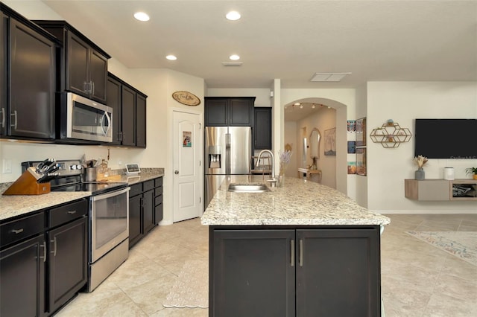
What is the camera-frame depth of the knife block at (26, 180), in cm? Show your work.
Opposite edges: (4, 190), (50, 190)
Real size across the line of sight ≈ 35.4 cm
Size in pixels = 50 - 4 = 46 px
Focal length ≈ 260 px
Depth = focal length × real size / size in pixels = 260 × 35.4 / 46 = 200.1 cm
